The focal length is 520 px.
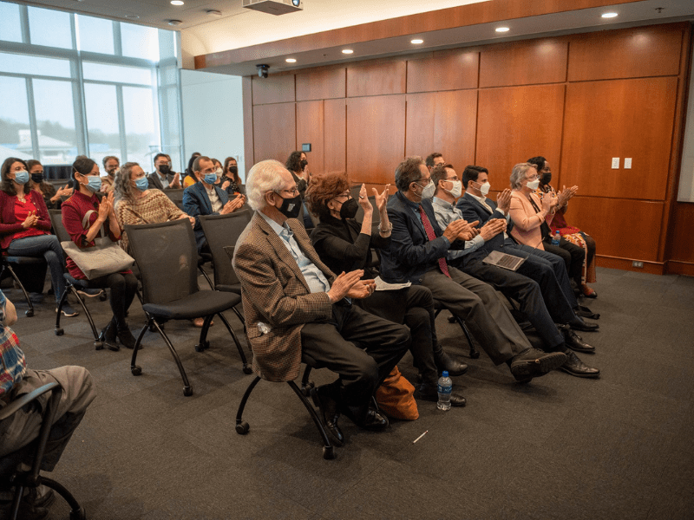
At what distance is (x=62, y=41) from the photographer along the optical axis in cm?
1180

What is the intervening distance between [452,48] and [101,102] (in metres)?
9.12

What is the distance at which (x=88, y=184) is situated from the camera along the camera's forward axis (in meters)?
3.89

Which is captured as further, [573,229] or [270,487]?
[573,229]

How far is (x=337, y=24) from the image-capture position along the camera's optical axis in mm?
7789

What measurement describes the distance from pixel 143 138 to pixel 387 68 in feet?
25.4

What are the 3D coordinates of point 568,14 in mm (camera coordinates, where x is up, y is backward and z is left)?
(2613, -5484, -2355)

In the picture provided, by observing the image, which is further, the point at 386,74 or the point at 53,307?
the point at 386,74

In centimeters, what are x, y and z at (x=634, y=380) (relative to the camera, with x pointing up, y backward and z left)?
(-76, -328, -183)

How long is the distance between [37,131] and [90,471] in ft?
38.2

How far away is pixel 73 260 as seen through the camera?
3.80 m

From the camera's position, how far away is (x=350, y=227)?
121 inches

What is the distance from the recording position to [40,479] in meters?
1.75

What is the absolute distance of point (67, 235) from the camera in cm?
409

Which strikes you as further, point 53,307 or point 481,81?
point 481,81

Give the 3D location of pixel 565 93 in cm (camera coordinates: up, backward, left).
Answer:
(210, -650, -275)

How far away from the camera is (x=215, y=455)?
2445 mm

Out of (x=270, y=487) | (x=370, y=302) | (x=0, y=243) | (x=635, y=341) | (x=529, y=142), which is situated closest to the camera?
(x=270, y=487)

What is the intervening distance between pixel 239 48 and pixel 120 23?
5598mm

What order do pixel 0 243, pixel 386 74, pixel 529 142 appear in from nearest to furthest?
pixel 0 243
pixel 529 142
pixel 386 74

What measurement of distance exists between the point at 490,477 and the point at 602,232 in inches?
203

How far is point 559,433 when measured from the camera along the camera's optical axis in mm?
2635

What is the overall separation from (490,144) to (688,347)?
415 centimetres
